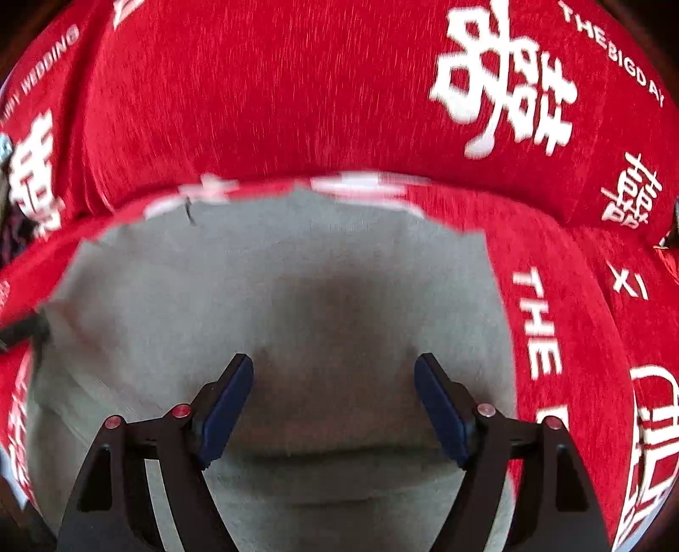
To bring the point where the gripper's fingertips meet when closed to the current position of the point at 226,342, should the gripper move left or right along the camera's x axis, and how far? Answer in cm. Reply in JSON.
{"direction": "left", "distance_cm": 6.7}

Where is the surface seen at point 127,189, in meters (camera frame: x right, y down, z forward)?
(-0.317, -0.154, 0.287)

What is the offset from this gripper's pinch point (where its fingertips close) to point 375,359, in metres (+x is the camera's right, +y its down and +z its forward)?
(0.022, 0.002, 0.010)

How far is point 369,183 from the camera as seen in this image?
0.887 ft

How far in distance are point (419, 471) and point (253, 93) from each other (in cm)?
31.3

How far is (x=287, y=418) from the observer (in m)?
0.122

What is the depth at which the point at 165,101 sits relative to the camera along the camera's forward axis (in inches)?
7.20

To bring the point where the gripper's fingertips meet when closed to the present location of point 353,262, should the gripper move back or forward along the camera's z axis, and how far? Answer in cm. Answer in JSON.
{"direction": "forward", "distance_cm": 5.3}

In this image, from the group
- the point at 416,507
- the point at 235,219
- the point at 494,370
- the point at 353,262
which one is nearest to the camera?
the point at 416,507

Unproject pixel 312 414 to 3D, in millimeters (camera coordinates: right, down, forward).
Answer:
(-11, 64, 123)

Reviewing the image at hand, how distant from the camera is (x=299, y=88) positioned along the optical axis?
7.29 inches

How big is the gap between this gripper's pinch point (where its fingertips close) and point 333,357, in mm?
13

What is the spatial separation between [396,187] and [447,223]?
75 millimetres

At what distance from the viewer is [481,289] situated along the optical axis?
0.529ft

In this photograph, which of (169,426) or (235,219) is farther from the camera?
(235,219)

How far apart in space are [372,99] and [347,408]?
0.243 m

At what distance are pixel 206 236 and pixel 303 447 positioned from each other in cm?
19.2

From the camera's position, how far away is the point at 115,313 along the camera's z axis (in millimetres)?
165

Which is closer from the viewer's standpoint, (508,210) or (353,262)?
(353,262)

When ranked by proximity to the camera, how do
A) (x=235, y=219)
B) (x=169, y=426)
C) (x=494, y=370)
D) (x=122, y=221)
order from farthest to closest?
(x=122, y=221) > (x=235, y=219) > (x=494, y=370) > (x=169, y=426)

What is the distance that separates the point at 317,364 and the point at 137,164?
34.6 centimetres

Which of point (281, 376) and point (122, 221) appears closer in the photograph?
point (281, 376)

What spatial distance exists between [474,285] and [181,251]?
9.43 inches

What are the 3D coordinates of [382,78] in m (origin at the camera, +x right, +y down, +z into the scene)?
(0.043, -0.186, 0.172)

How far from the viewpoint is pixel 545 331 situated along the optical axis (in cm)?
15.0

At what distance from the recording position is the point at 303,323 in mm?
156

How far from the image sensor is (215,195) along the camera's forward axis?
0.277 metres
